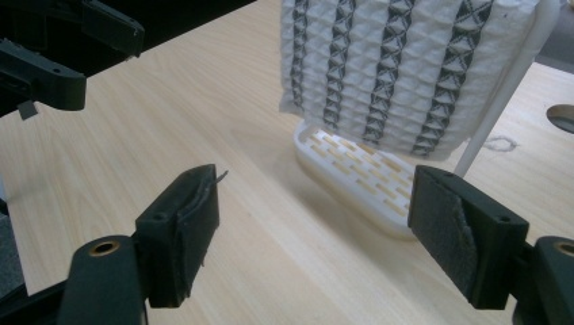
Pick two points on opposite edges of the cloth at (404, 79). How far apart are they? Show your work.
True size ≈ 14.3 cm
Edge pixels: (282, 79), (500, 79)
Apparent size = 500 - 282 = 218 px
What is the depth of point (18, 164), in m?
0.359
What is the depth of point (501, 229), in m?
0.063
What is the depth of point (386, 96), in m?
0.181
